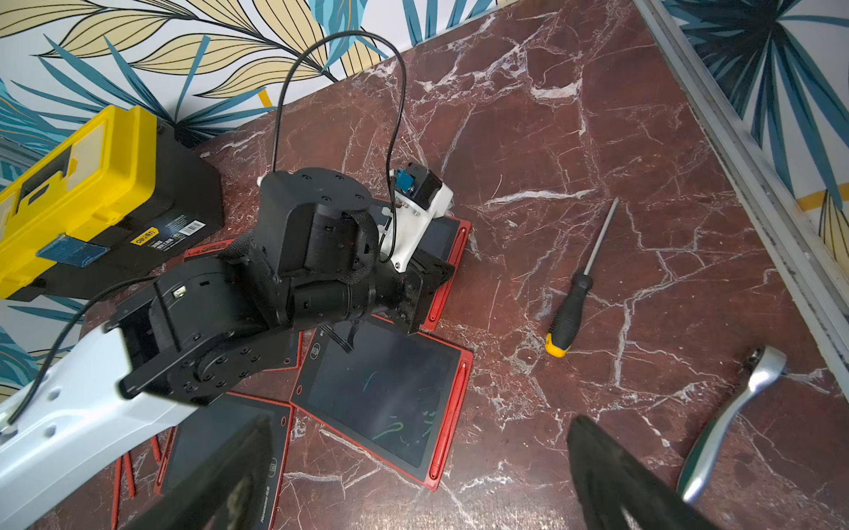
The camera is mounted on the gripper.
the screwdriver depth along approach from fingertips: 18.5 centimetres
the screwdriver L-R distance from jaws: 15.0 centimetres to the right
